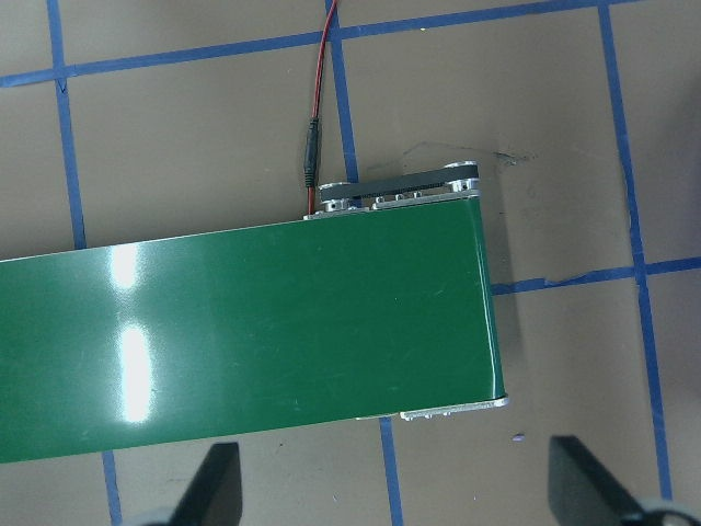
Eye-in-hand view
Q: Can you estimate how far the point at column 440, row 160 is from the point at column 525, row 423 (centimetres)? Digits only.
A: 24.2
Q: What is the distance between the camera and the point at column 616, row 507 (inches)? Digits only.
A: 4.3
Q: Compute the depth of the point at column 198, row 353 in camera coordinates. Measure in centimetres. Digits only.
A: 37.9
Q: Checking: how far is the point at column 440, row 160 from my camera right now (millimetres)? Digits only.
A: 443
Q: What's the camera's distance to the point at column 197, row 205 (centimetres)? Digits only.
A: 44.3
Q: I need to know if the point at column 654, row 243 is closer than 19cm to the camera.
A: Nope.
